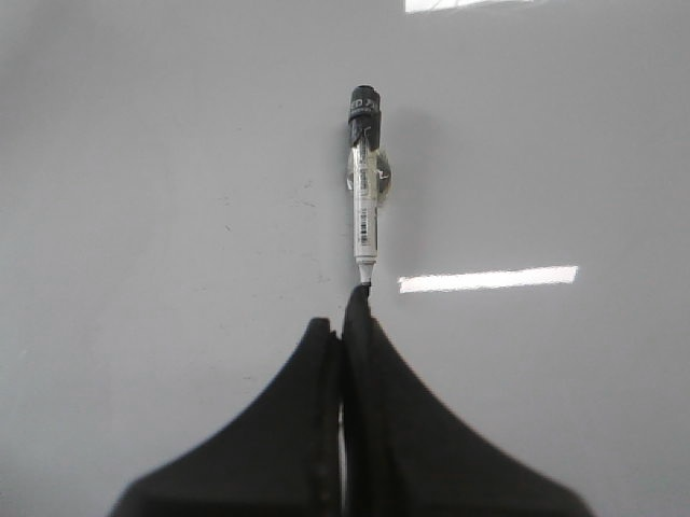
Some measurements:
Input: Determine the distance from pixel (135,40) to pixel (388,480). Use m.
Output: 0.393 m
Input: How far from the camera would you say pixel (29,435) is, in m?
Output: 0.340 m
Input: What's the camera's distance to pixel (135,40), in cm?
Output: 38.3 cm
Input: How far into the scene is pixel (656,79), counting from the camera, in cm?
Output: 36.7 cm
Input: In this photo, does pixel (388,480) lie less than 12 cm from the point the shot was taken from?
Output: Yes
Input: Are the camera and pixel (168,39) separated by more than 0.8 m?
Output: No
